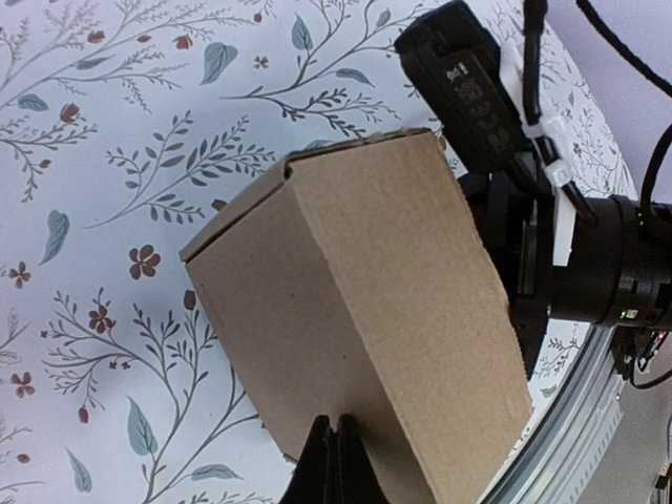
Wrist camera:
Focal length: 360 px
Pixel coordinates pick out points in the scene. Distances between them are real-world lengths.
What's the spatial distance between point x=623, y=235 and point x=341, y=158?

11.5 cm

Depth to point x=341, y=158, please.

8.1 cm

Out of point x=21, y=277 and point x=447, y=312, which one is the farther away?

Point x=21, y=277

Estimate how far from the lens point x=61, y=19 is.

14.6 cm

Estimate the distance from the camera to point x=340, y=383.

8.6 cm

How far into the scene is point x=623, y=235, counting from the camera?

10.8 cm

In the actual world, point x=447, y=312 is how far from point x=340, y=383?

3.4 cm

